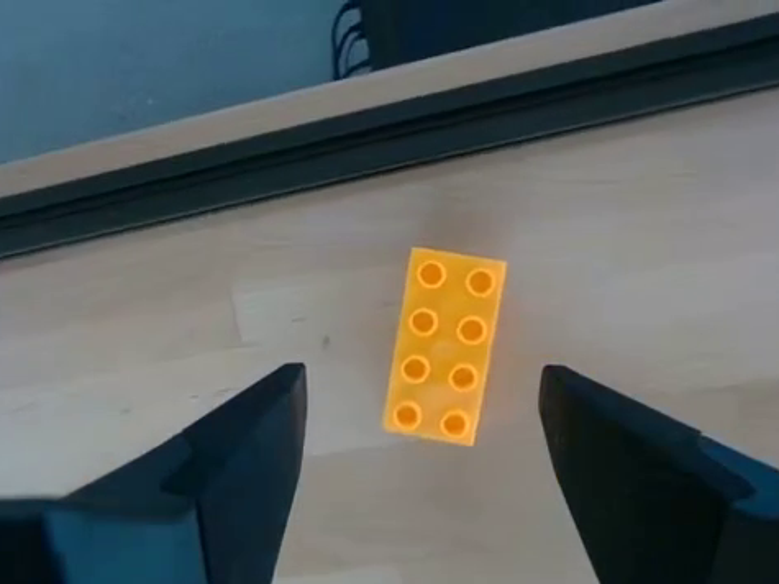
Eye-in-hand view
Q: How wide does the yellow-orange block measure in centimetres?
A: About 3.2cm.
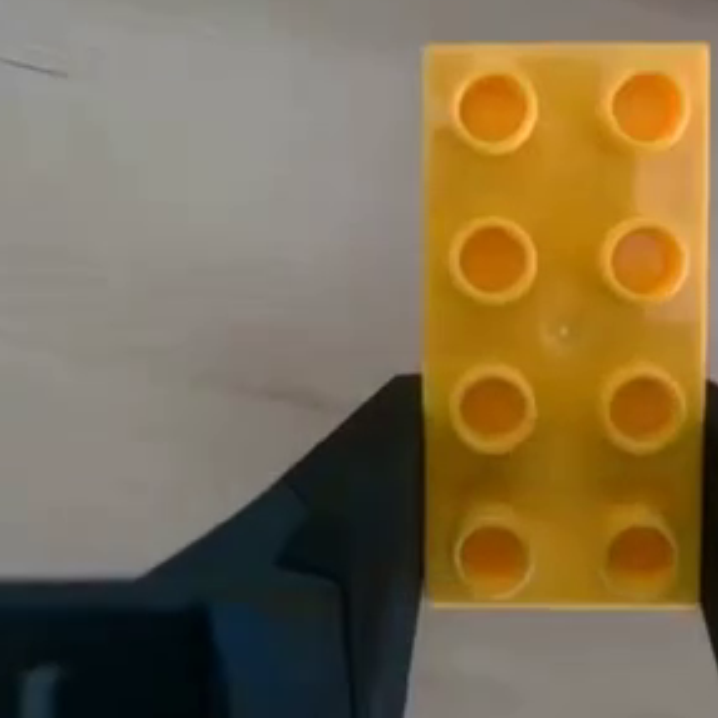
Q: How wide does the yellow block located at (x=566, y=124) measure in centimetres?
A: About 3.1cm.
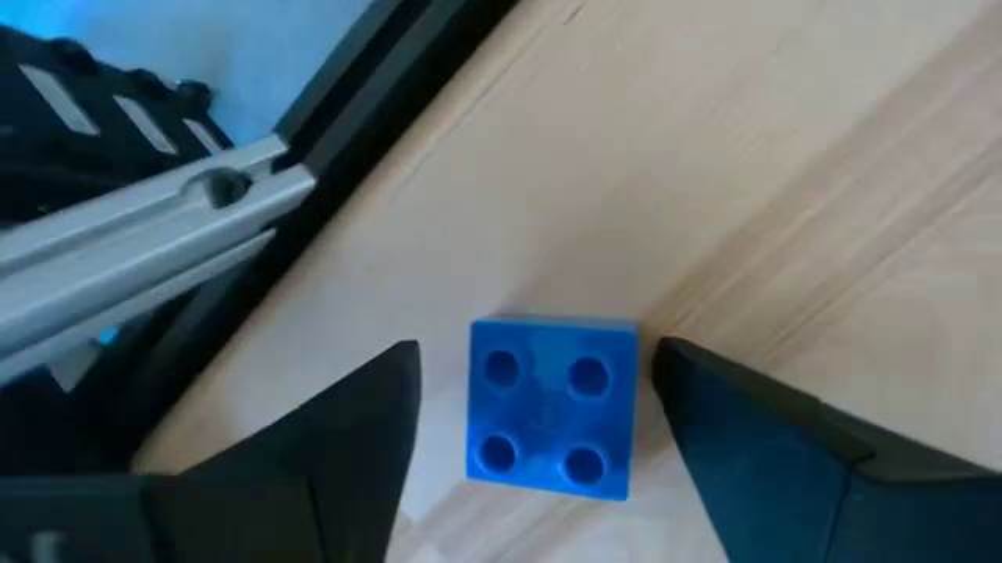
Q: How wide does the blue block located at (x=551, y=365) measure in centimetres?
A: About 3.2cm.
